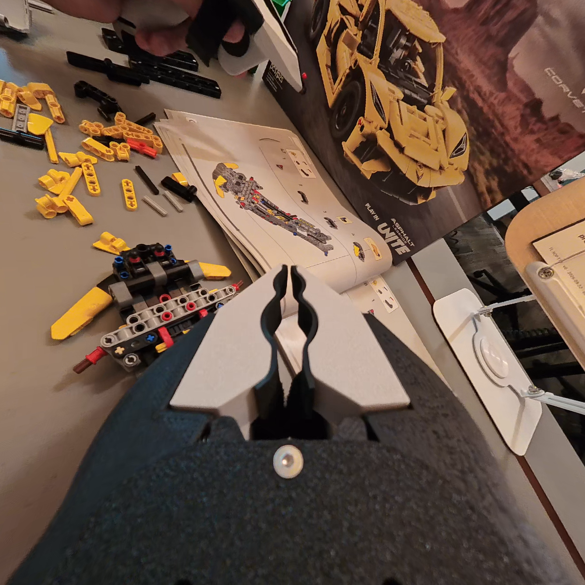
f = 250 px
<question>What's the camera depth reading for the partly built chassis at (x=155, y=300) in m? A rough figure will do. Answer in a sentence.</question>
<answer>The range from the camera to the partly built chassis at (x=155, y=300) is 0.17 meters.</answer>
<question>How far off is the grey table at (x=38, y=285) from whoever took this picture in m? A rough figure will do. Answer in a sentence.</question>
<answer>From the viewpoint of this photo, the grey table at (x=38, y=285) is 0.16 meters away.</answer>
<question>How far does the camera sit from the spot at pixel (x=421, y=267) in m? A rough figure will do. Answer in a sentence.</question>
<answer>The spot at pixel (x=421, y=267) lies at roughly 0.41 meters from the camera.</answer>
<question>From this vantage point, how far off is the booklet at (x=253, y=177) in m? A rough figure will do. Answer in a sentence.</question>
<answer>The camera is separated from the booklet at (x=253, y=177) by 0.30 meters.</answer>
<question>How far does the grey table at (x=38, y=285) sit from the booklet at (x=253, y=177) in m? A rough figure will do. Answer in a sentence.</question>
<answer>The distance from the booklet at (x=253, y=177) to the grey table at (x=38, y=285) is 0.23 meters.</answer>
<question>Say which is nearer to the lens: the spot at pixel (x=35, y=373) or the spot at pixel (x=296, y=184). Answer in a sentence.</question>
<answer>Checking the spot at pixel (x=35, y=373) against the spot at pixel (x=296, y=184), the one with less depth is the spot at pixel (x=35, y=373).</answer>
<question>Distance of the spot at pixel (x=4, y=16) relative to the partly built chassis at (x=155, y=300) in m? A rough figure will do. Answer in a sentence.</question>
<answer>The Euclidean distance from the partly built chassis at (x=155, y=300) to the spot at pixel (x=4, y=16) measures 0.29 meters.</answer>
